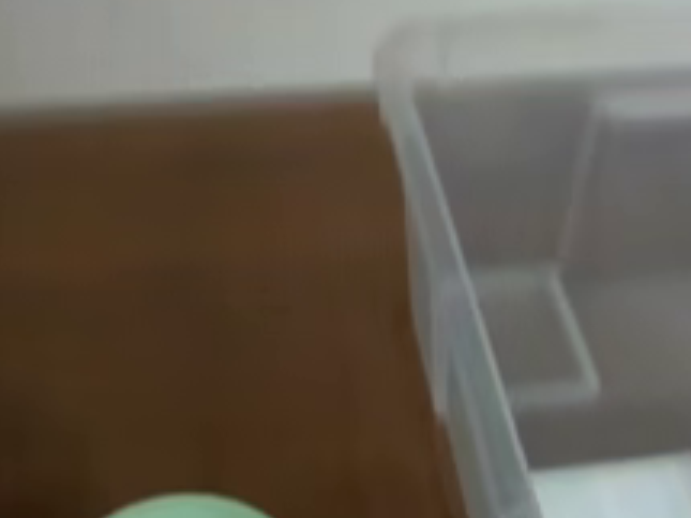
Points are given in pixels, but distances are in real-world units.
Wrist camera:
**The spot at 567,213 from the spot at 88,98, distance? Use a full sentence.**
The vector from the spot at 567,213 to the spot at 88,98 has a length of 30.3 centimetres.

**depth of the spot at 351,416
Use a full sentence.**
Relative to the camera, the spot at 351,416 sits at a depth of 44.3 centimetres.

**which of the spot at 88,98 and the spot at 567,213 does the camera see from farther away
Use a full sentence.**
Between the spot at 88,98 and the spot at 567,213, the object deeper in the scene is the spot at 88,98.

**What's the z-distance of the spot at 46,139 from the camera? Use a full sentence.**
The image puts the spot at 46,139 at a depth of 60.0 centimetres.

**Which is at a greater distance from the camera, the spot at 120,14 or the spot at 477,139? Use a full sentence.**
Out of the spot at 120,14 and the spot at 477,139, the one further from the camera is the spot at 120,14.

